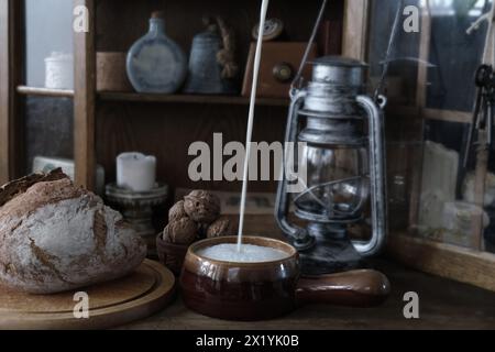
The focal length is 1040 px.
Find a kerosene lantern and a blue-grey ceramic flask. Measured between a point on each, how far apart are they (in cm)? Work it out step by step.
Kerosene lantern: at (334, 168), depth: about 124.1 cm
Blue-grey ceramic flask: at (156, 61), depth: about 134.7 cm
Difference in the image plane: about 26.2 cm
Depth difference = 134.7 - 124.1 = 10.6 cm
Straight-line distance = sqrt(difference in the image plane^2 + depth difference^2) = sqrt(26.2^2 + 10.6^2) = 28.3 cm
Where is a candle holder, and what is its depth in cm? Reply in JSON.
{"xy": [139, 209], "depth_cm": 137.9}
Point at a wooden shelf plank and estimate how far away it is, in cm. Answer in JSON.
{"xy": [190, 98], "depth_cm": 133.9}
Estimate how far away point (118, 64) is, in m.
1.354
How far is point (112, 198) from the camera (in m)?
1.374
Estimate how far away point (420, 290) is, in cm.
114.4
